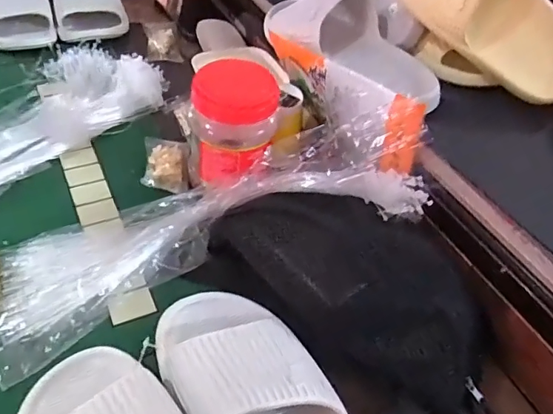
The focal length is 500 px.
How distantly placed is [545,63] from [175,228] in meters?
0.420

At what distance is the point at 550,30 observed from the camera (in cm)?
50.7

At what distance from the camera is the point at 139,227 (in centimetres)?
48.8

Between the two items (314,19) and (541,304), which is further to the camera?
(314,19)

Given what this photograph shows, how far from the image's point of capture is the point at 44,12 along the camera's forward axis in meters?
0.723

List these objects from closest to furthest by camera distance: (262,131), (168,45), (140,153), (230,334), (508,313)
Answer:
(230,334) < (508,313) < (262,131) < (140,153) < (168,45)

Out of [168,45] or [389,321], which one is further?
[168,45]

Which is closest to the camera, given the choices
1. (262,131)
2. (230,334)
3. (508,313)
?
(230,334)

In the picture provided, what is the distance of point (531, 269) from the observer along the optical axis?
0.410 meters

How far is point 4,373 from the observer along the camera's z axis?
0.386 metres

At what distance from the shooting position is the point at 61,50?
2.266 feet

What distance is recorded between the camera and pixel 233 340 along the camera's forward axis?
0.386m

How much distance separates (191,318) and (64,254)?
140 millimetres

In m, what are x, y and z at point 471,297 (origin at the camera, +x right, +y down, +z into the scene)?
(0.180, 0.084, 0.472)

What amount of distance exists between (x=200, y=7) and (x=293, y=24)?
37.5 cm

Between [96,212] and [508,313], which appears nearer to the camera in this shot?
[508,313]

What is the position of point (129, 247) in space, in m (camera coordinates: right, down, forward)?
(-0.139, 0.038, 0.467)

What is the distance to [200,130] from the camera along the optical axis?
498 millimetres

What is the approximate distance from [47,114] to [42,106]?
1.2cm

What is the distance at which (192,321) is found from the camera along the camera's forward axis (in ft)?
1.391

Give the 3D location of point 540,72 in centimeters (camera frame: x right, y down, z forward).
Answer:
(27.9, -14.3, 52.9)

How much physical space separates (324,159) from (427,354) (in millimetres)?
186

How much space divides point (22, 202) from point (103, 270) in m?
0.149
